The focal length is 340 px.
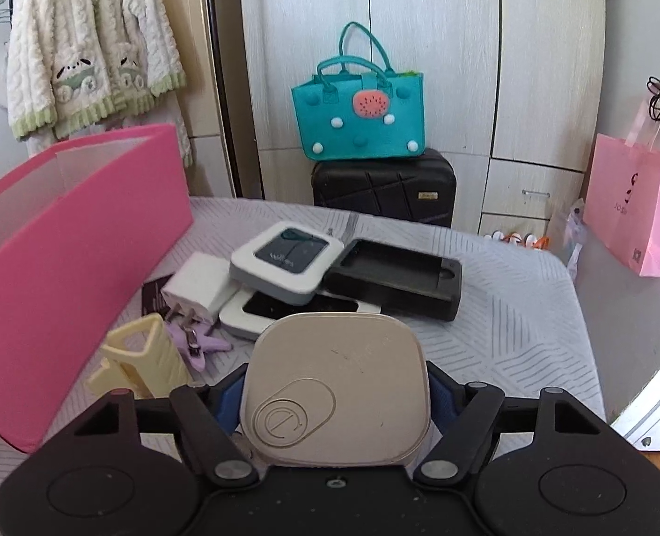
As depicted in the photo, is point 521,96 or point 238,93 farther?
point 238,93

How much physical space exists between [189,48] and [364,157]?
2.440 ft

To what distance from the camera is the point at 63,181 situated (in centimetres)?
33.0

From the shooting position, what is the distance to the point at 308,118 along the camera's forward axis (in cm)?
78.3

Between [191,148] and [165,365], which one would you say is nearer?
[165,365]

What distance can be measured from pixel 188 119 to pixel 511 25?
1104 millimetres

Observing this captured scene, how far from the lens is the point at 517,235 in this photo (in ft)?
3.504

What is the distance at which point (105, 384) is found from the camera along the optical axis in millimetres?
154

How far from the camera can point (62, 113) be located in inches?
25.53

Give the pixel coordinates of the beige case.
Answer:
(338, 382)

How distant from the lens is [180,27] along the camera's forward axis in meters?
0.889

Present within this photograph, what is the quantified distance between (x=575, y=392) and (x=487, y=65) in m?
0.934

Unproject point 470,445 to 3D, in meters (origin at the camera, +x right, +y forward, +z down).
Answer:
(0.029, 0.060, 0.036)

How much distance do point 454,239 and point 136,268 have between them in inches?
10.80

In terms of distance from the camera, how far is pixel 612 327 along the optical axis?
2.267 feet

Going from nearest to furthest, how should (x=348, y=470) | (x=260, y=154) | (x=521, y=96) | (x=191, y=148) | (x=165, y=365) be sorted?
(x=348, y=470) → (x=165, y=365) → (x=521, y=96) → (x=260, y=154) → (x=191, y=148)

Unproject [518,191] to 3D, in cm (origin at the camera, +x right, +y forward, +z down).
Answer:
(60.5, 98.8, -25.4)

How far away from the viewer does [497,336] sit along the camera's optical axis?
0.688ft
